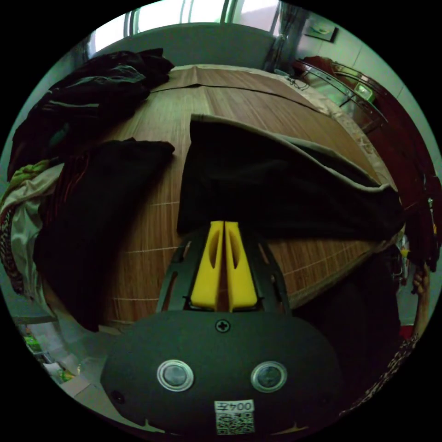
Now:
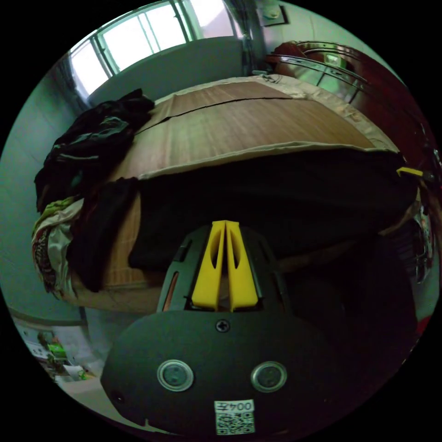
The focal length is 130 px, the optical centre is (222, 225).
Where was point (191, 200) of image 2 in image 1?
[277, 205]
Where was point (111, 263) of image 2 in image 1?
[122, 286]
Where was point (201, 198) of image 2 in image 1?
[288, 204]
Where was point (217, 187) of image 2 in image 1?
[302, 195]
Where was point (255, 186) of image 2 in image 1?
[329, 205]
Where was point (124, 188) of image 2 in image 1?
[143, 154]
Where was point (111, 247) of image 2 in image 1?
[117, 255]
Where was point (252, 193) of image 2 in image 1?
[327, 211]
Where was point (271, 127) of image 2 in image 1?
[317, 140]
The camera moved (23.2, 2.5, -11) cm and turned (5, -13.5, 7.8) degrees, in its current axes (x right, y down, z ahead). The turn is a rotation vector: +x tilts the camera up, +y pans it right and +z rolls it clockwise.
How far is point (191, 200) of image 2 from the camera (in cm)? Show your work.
Match in image 1: (277, 205)
Lens distortion: small
With the camera's turn undone = (277, 205) rotated by (-5, 13.5, -7.8) degrees = (314, 204)
Shift in x = 314 − 191 = 123 px
Pixels from centre = 314 − 222 = 92 px
Depth = (focal length × move right − pixels from centre × move ahead) / shift = (130 × 23.2 − 92 × (-11)) / 123 = (3016 − (-1012)) / 123 = 4028 / 123 = 32.7 cm
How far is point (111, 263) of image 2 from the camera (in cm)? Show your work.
Match in image 1: (122, 286)
Lens distortion: too large to triangulate
Estimated depth ≈ 30.6 cm
